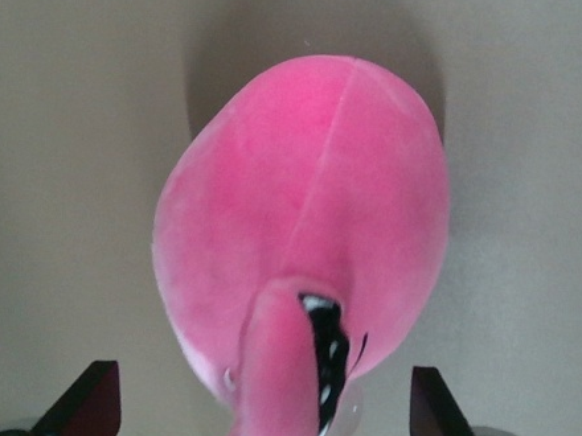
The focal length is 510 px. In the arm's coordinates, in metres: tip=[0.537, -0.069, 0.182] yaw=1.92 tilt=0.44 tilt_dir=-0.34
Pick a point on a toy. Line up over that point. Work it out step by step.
Toy: pixel (306, 227)
Where the gripper would land: (265, 398)
Offset right in the picture ≈ 0.004 m
Offset up in the picture ≈ 0.044 m
Picture right, in the arm's axes = (cos(yaw), sin(yaw)) = (cos(1.92), sin(1.92)) = (-0.342, 0.940)
Picture up, in the arm's axes = (-sin(yaw), cos(yaw)) = (-0.940, -0.342)
Move = offset right * picture right + offset up * picture up = 0.004 * (-0.342, 0.940) + 0.044 * (-0.940, -0.342) = (-0.043, -0.011) m
New position = tip + move = (0.537, -0.069) + (-0.043, -0.011) = (0.494, -0.080) m
Distance to move = sqrt((-0.043)^2 + (-0.011)^2) = 0.044 m
Lined up before moving (within 0.02 m)? 0.044 >= 0.02, so no
